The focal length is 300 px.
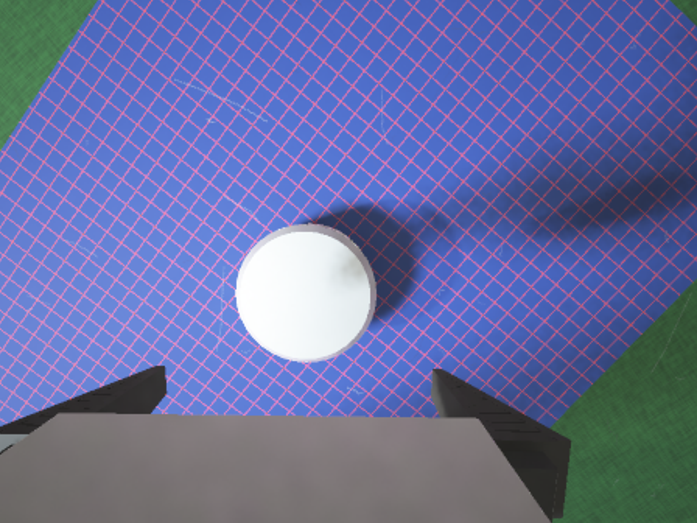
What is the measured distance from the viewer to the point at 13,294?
0.21 meters

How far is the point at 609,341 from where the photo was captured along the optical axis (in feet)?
0.74

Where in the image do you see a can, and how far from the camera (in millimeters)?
[305, 293], 179 millimeters

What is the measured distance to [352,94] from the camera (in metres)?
0.20

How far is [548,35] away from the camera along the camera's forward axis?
197mm

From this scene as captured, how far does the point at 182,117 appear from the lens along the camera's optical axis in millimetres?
195

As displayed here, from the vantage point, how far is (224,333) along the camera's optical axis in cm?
21.7

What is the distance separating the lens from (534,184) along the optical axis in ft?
0.69

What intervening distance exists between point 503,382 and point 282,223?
0.20 meters

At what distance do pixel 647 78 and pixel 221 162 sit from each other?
28.2 centimetres

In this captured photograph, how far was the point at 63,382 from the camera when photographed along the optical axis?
21.8 centimetres

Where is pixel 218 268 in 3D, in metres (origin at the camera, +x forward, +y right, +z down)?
(0.210, -0.092, 0.005)

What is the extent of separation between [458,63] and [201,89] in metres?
0.17

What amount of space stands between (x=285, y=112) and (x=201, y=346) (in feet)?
0.57

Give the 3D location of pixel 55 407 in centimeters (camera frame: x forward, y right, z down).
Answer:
(8.2, -8.2, 4.0)
